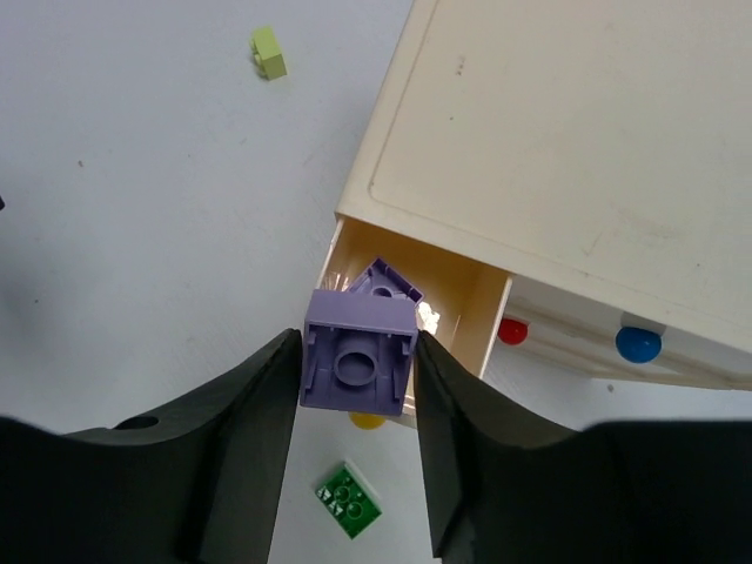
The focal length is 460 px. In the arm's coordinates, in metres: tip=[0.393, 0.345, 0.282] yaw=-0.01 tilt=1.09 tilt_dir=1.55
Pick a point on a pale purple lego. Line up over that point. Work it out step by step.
Pale purple lego: pixel (361, 335)
Spot straight below the gripper: (356, 340)
Error right in the image ≈ 0.001 m
Error up in the image ≈ 0.001 m
Image right, in the arm's axes = (cos(yaw), sin(yaw)) = (cos(-0.01), sin(-0.01)) = (1.000, -0.010)
Image up, in the arm's axes = (-sin(yaw), cos(yaw)) = (0.010, 1.000)
Move = error right × image right + error up × image up = 0.001 × (1.000, -0.010) + 0.001 × (0.010, 1.000) = (0.001, 0.001) m
Goal = tip + move = (0.393, 0.345) + (0.001, 0.001) = (0.394, 0.346) m
Length of the move = √(0.001² + 0.001²) = 0.001 m
Already lined up (within 0.02 m)? 0.001 < 0.02, so yes
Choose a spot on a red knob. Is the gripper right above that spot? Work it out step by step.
Red knob: pixel (512, 331)
Spot straight below the gripper: (356, 340)
Error right in the image ≈ 0.098 m
Error up in the image ≈ 0.020 m
Image right, in the arm's axes = (cos(yaw), sin(yaw)) = (cos(-0.01), sin(-0.01)) = (1.000, -0.010)
Image up, in the arm's axes = (-sin(yaw), cos(yaw)) = (0.010, 1.000)
Move = error right × image right + error up × image up = 0.098 × (1.000, -0.010) + 0.020 × (0.010, 1.000) = (0.098, 0.019) m
Goal = tip + move = (0.393, 0.345) + (0.098, 0.019) = (0.491, 0.364) m
Length of the move = √(0.098² + 0.019²) = 0.100 m
Lined up (within 0.02 m)? 0.100 ≥ 0.02, so no
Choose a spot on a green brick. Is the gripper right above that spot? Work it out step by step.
Green brick: pixel (343, 496)
Spot straight below the gripper: (356, 340)
Error right in the image ≈ -0.010 m
Error up in the image ≈ -0.103 m
Image right, in the arm's axes = (cos(yaw), sin(yaw)) = (cos(-0.01), sin(-0.01)) = (1.000, -0.010)
Image up, in the arm's axes = (-sin(yaw), cos(yaw)) = (0.010, 1.000)
Move = error right × image right + error up × image up = -0.010 × (1.000, -0.010) + (-0.103) × (0.010, 1.000) = (-0.011, -0.103) m
Goal = tip + move = (0.393, 0.345) + (-0.011, -0.103) = (0.382, 0.242) m
Length of the move = √((-0.011)² + (-0.103)²) = 0.104 m
Lined up (within 0.02 m)? 0.104 ≥ 0.02, so no
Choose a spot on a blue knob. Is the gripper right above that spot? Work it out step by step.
Blue knob: pixel (638, 346)
Spot straight below the gripper: (356, 340)
Error right in the image ≈ 0.129 m
Error up in the image ≈ 0.004 m
Image right, in the arm's axes = (cos(yaw), sin(yaw)) = (cos(-0.01), sin(-0.01)) = (1.000, -0.010)
Image up, in the arm's axes = (-sin(yaw), cos(yaw)) = (0.010, 1.000)
Move = error right × image right + error up × image up = 0.129 × (1.000, -0.010) + 0.004 × (0.010, 1.000) = (0.129, 0.003) m
Goal = tip + move = (0.393, 0.345) + (0.129, 0.003) = (0.522, 0.348) m
Length of the move = √(0.129² + 0.003²) = 0.129 m
Lined up (within 0.02 m)? 0.129 ≥ 0.02, so no
